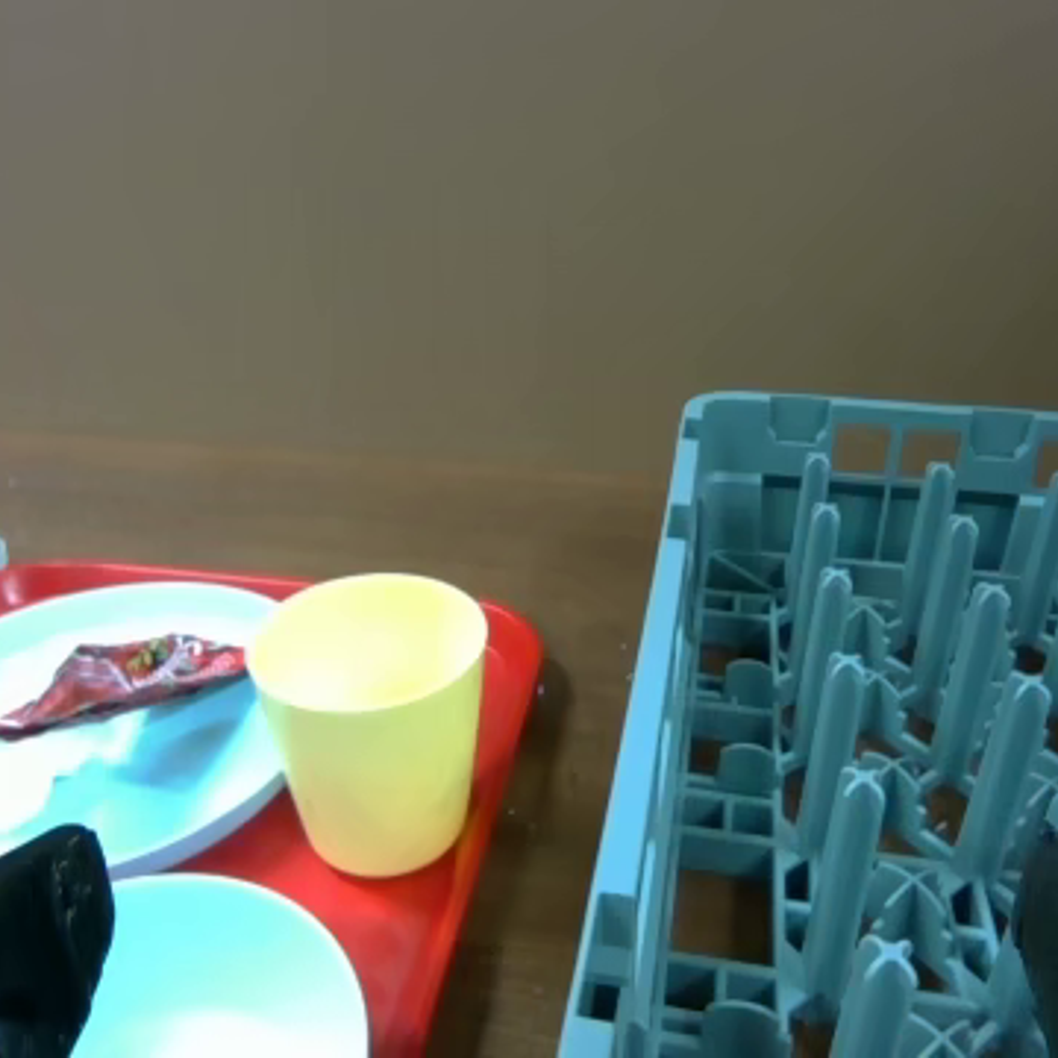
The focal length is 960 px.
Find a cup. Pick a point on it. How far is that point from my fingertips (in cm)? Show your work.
Where the fingertips would meet: pixel (562, 876), depth: about 9.5 cm
Cup: pixel (374, 715), depth: about 28.0 cm
Ahead = object depth - fingertip depth = 28.0 - 9.5 = 18.5 cm
Right of the fingertips: about -5.5 cm
Down from the fingertips: about 2.1 cm
Total distance = sqrt(ahead^2 + right^2 + down^2) = sqrt(18.5^2 + (-5.5)^2 + 2.1^2) = 19.4 cm
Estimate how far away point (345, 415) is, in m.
0.644
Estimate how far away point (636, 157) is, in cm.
54.0
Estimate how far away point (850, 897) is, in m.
0.254
